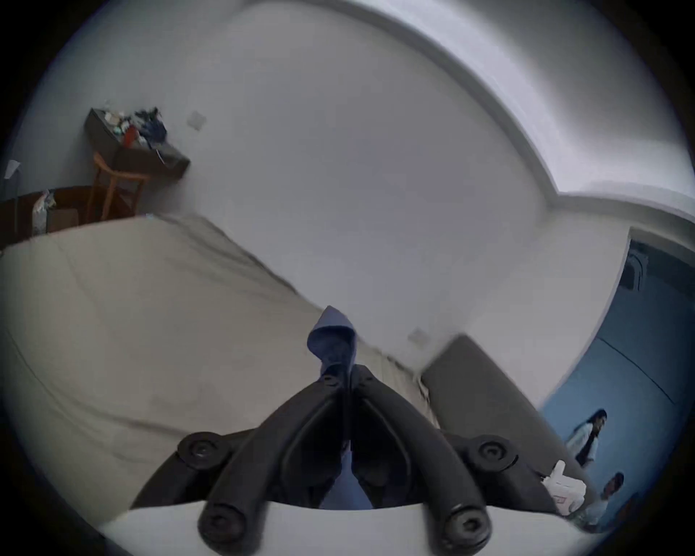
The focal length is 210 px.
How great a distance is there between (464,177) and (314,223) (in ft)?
3.275

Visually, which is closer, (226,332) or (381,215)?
(226,332)

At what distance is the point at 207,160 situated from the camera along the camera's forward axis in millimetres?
970

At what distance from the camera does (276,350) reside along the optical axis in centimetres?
73.1

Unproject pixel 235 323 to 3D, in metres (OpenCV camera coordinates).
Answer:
(-0.413, 0.166, 0.677)

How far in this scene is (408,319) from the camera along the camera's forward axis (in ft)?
4.325

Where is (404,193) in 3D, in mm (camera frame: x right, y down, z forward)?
(328, -495, 1104)

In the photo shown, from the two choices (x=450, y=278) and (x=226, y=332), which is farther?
(x=450, y=278)

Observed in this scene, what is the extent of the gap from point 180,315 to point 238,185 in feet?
2.866

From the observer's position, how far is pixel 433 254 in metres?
1.210

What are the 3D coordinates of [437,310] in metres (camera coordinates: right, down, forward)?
(0.611, 0.216, 1.314)

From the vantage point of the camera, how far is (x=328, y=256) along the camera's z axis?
1186 millimetres

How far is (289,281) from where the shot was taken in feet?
3.982

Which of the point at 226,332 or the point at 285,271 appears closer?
the point at 226,332

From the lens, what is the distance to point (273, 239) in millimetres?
1142

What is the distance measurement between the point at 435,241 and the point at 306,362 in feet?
3.281

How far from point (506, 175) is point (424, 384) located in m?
1.671

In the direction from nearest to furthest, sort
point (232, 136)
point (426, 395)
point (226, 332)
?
point (226, 332), point (232, 136), point (426, 395)

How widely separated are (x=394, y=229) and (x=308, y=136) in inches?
29.44

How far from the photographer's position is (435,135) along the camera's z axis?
100.1 cm

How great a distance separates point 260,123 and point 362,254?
1.036m

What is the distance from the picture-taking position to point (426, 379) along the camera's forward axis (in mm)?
1363

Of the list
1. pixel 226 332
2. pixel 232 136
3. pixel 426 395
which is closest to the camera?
pixel 226 332
